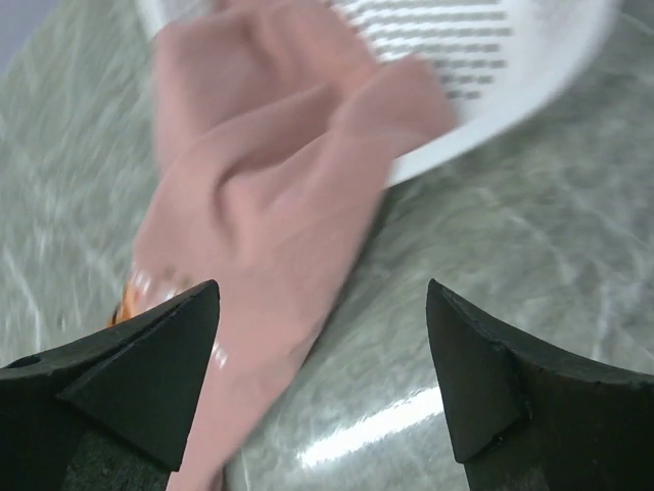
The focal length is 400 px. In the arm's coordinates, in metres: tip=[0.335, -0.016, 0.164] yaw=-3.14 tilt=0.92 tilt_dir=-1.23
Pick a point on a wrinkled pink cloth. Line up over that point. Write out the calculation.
Wrinkled pink cloth: at (282, 125)
Where the gripper would land: (416, 264)
Error right in the picture ≈ -0.072 m
Error up in the picture ≈ 0.092 m
Picture right, in the arm's axes = (cos(yaw), sin(yaw)) = (cos(-3.14), sin(-3.14)) = (-1.000, -0.002)
Picture up, in the arm's axes = (-sin(yaw), cos(yaw)) = (0.002, -1.000)
Move = error right × picture right + error up × picture up = -0.072 × (-1.000, -0.002) + 0.092 × (0.002, -1.000) = (0.072, -0.092) m
New position = tip + move = (0.335, -0.016) + (0.072, -0.092) = (0.407, -0.108) m
Length of the move = √(0.072² + (-0.092)²) = 0.117 m
Lined up to begin with (within 0.02 m)? 0.117 ≥ 0.02, so no
